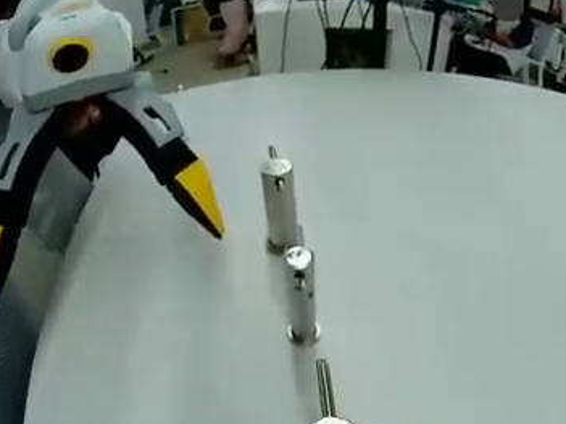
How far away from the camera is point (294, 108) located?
438mm

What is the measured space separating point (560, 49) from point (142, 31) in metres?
4.346

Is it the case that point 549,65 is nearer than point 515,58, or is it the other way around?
point 515,58

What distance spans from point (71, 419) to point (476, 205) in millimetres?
340

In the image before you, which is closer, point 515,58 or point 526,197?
point 526,197

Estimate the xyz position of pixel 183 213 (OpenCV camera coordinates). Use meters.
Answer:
(-0.084, -0.001, 0.281)

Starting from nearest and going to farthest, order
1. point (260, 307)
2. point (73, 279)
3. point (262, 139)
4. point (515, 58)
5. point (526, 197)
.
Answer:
point (260, 307) → point (73, 279) → point (526, 197) → point (262, 139) → point (515, 58)

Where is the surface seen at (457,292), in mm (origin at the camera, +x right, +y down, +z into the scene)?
(111, 48, 194)

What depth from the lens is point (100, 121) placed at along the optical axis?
21.5cm

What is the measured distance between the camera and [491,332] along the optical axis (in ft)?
0.550

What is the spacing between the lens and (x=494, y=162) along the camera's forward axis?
1.054 feet

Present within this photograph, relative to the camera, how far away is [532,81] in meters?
1.830

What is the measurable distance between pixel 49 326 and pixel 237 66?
3612 millimetres

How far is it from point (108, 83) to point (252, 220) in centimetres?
14.9

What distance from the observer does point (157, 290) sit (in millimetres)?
217

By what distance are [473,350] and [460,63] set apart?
2374 mm

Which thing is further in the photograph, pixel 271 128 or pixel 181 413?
pixel 271 128

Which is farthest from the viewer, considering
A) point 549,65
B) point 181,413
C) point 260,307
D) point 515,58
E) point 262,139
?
point 549,65

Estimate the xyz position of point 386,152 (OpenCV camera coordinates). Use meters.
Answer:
(0.102, -0.063, 0.335)

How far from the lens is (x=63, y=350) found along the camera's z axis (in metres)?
0.183

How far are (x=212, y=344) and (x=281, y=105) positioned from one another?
0.348 metres

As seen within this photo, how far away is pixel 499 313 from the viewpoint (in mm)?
178

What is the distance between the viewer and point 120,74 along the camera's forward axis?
7.45 inches
